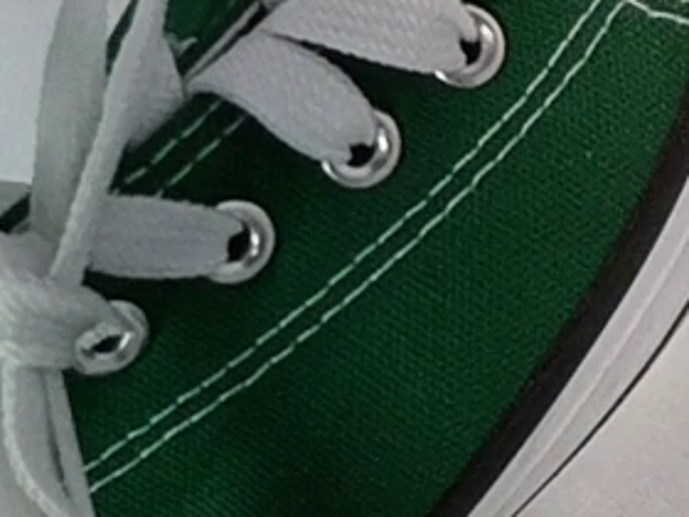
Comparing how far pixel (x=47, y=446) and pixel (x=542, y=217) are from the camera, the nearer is pixel (x=47, y=446).
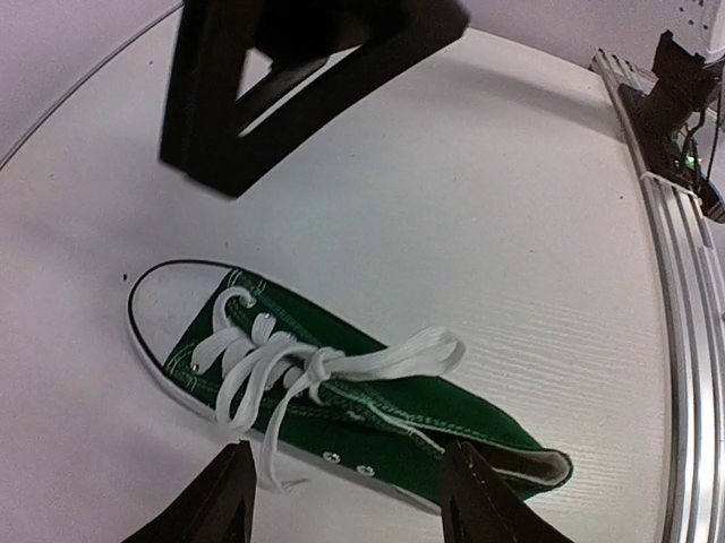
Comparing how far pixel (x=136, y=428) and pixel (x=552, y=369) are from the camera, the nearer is pixel (x=136, y=428).
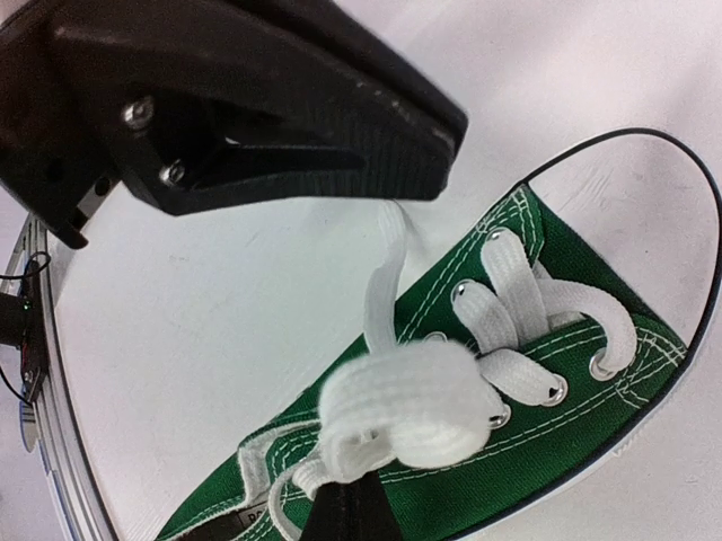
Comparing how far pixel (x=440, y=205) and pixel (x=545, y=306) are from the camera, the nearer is pixel (x=545, y=306).
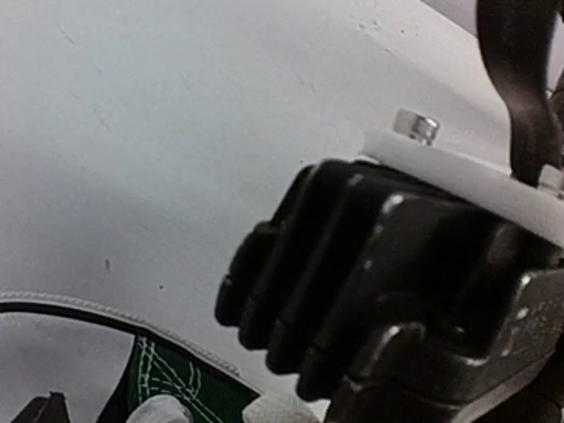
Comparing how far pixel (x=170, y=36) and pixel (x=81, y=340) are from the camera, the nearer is pixel (x=81, y=340).
